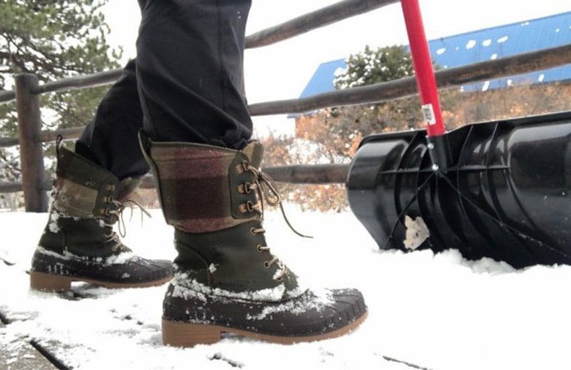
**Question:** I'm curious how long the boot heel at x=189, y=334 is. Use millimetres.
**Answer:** 80 millimetres

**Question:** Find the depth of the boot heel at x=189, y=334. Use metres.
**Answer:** 1.087 metres

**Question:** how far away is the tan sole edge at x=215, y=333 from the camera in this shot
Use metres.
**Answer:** 1.094 metres

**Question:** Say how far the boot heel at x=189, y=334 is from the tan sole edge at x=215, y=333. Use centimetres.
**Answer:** 3.7 centimetres

